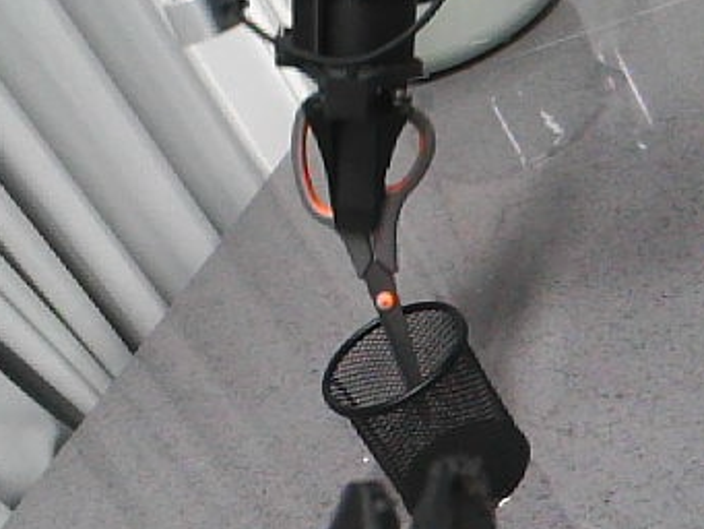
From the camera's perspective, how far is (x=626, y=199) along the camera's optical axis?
2.478 feet

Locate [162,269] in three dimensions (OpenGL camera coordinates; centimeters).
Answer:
(-19.6, -0.5, -106.6)

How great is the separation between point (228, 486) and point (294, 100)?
0.66 meters

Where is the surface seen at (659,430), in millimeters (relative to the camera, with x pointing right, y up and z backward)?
(168, -91, -549)

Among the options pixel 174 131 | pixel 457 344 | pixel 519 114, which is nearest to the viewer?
pixel 457 344

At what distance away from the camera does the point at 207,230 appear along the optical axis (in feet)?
3.62

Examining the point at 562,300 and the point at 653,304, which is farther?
the point at 562,300

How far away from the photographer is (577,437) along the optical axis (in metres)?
0.58

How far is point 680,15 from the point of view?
0.99 metres

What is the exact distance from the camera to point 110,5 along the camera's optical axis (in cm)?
105.6

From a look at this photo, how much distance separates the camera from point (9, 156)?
91.9cm

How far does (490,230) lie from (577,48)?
32.3cm

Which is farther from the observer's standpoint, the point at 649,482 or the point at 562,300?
the point at 562,300

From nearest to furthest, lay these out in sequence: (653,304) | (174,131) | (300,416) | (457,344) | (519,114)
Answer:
(457,344)
(653,304)
(300,416)
(519,114)
(174,131)

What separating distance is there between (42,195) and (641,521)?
63.9 centimetres

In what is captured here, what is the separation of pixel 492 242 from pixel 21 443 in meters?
0.44

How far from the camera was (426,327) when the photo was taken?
1.906ft

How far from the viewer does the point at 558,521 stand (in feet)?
1.74

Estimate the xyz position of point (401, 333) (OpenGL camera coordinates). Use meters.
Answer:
(0.028, -0.038, -0.563)

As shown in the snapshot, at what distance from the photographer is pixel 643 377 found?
59.1 cm

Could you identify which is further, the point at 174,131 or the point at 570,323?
the point at 174,131

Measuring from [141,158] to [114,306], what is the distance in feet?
0.51

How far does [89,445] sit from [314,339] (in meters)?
0.21
